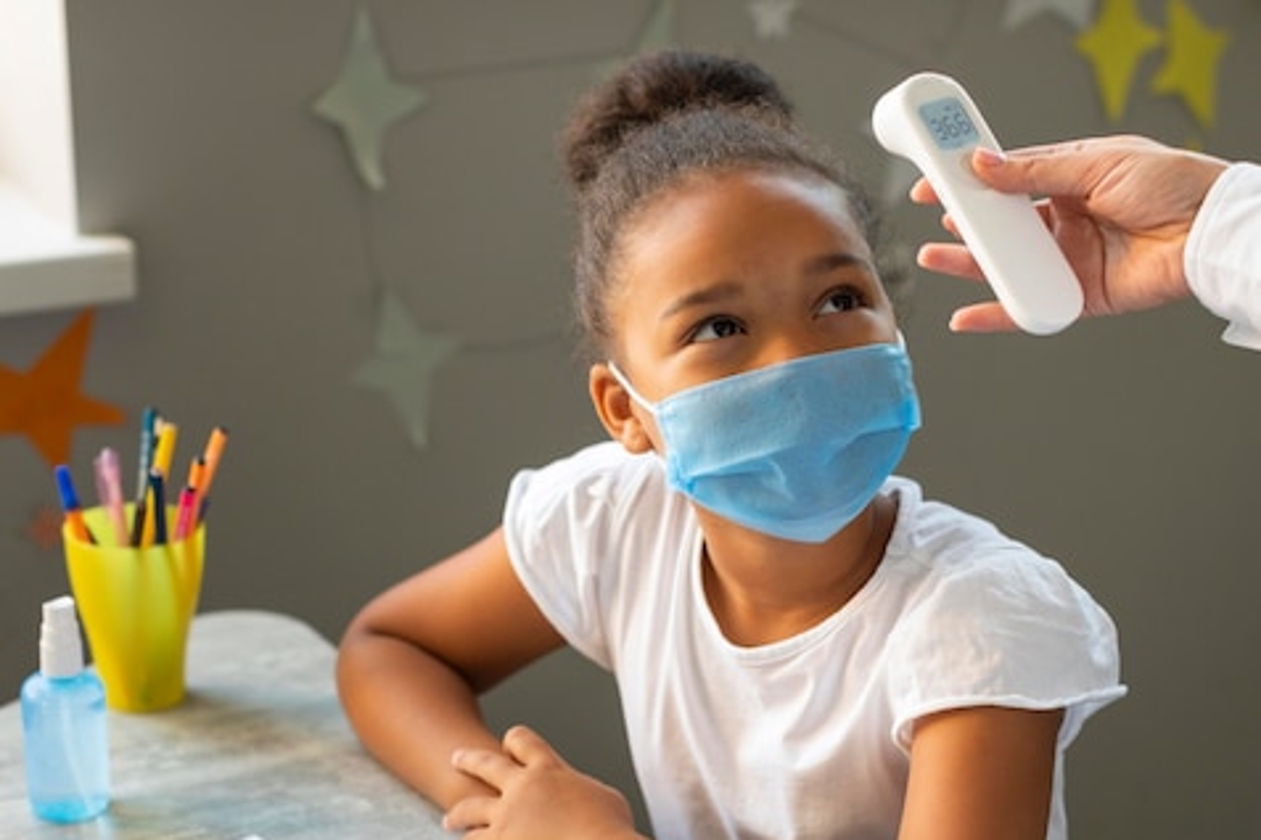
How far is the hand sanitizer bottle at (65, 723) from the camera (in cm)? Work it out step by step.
Opposite edges: (56, 598), (72, 824)
Actual size ≈ 15.0 cm
Size in the image = √((72 − 56)² + (824 − 598)²) = 227 px
Focal length ≈ 2110 px
Distance = focal length × actual size ÷ size in the image = 2110 × 15.0 ÷ 227 = 139.4 cm
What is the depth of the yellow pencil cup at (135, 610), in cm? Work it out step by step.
Opposite edges: (105, 509), (107, 703)
Actual size ≈ 14.4 cm
Size in the image = √((107 − 105)² + (703 − 509)²) = 194 px
Distance = focal length × actual size ÷ size in the image = 2110 × 14.4 ÷ 194 = 156.6 cm
